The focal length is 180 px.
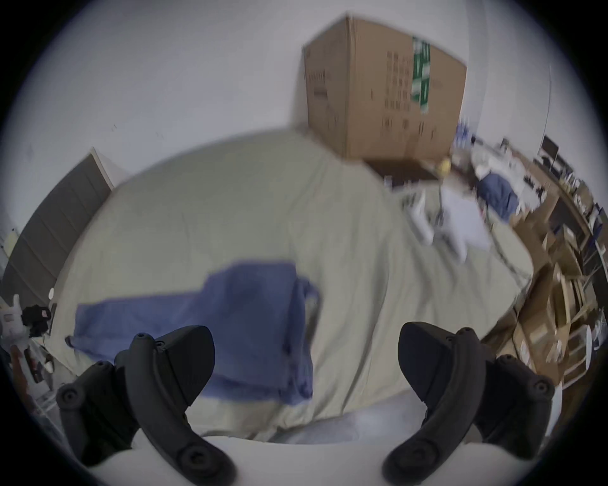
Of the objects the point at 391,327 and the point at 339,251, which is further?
the point at 339,251

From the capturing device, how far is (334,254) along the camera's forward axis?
0.330m

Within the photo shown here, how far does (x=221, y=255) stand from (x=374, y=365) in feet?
1.081

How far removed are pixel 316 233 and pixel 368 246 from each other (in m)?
0.107

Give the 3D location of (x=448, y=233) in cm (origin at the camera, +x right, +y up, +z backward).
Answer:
(32.5, 2.3, -31.9)

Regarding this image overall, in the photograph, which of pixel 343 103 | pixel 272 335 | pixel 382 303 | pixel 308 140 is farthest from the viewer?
pixel 308 140

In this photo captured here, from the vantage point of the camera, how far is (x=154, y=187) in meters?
0.606

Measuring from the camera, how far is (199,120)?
0.774 m

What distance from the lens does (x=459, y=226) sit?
320 mm

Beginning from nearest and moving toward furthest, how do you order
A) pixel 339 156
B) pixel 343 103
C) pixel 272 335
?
pixel 272 335 → pixel 343 103 → pixel 339 156

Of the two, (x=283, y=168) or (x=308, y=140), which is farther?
(x=308, y=140)

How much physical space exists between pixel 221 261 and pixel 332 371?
272 millimetres

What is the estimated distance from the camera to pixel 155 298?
26.4cm

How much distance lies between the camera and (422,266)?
300mm

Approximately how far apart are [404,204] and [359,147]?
0.269m

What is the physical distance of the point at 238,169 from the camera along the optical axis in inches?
23.10

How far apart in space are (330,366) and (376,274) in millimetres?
172

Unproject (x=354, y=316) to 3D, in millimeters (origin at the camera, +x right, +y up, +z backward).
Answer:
(78, -111, -254)

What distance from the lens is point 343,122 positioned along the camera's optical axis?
0.496 metres

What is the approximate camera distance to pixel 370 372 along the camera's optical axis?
0.641ft

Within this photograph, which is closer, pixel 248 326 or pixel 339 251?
pixel 248 326

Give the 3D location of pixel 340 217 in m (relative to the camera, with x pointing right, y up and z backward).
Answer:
(0.082, 0.058, -0.395)

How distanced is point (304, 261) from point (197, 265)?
21.7 centimetres
